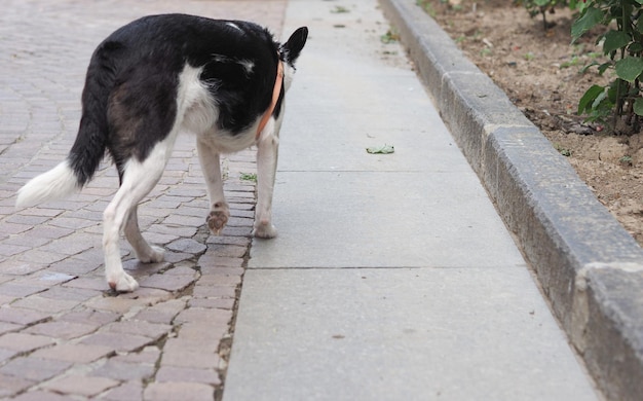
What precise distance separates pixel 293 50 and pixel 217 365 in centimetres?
210

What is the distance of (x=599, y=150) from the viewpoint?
17.6 ft

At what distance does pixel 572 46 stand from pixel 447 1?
3.69 meters

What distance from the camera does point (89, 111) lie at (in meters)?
3.76

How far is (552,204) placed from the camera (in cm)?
398

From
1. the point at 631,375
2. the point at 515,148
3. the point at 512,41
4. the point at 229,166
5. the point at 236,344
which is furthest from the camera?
the point at 512,41

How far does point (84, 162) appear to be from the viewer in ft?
12.1

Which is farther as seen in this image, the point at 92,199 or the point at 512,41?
the point at 512,41

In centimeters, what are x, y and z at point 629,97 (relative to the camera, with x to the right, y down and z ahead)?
(192, -65, 544)

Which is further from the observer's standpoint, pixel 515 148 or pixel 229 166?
pixel 229 166

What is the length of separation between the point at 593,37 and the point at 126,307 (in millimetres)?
6669

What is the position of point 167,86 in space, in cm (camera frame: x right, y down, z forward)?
(-66, -49, 374)

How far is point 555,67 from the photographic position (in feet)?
26.2

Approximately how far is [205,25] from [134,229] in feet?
3.29

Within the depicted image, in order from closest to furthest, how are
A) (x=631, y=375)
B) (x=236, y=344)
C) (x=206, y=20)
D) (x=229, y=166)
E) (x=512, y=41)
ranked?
1. (x=631, y=375)
2. (x=236, y=344)
3. (x=206, y=20)
4. (x=229, y=166)
5. (x=512, y=41)

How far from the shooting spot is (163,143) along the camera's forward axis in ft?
12.3

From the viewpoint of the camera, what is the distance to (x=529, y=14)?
10242 millimetres

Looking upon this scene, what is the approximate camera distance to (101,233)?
4551mm

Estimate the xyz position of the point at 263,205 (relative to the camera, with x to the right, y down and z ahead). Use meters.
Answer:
(-0.30, 0.02, 4.50)

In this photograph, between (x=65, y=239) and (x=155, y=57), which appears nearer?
(x=155, y=57)

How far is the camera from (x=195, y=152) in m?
6.25

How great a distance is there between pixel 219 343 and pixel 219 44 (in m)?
1.41

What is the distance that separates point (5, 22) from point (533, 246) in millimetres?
9391
